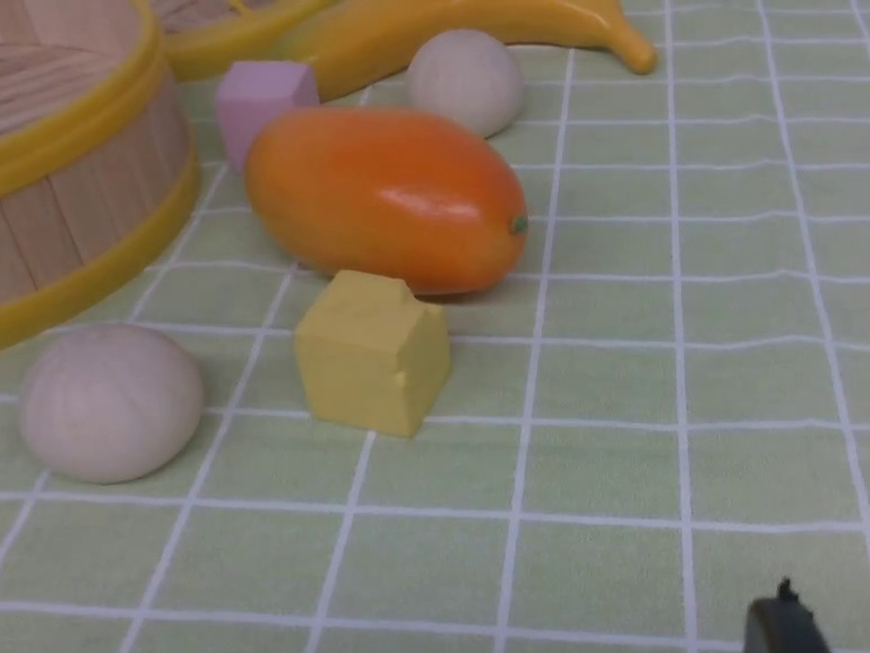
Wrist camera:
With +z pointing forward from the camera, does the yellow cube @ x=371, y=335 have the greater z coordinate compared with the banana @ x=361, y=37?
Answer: no
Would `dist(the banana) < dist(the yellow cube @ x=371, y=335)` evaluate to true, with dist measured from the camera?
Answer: no
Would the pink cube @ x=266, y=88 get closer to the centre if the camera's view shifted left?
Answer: yes
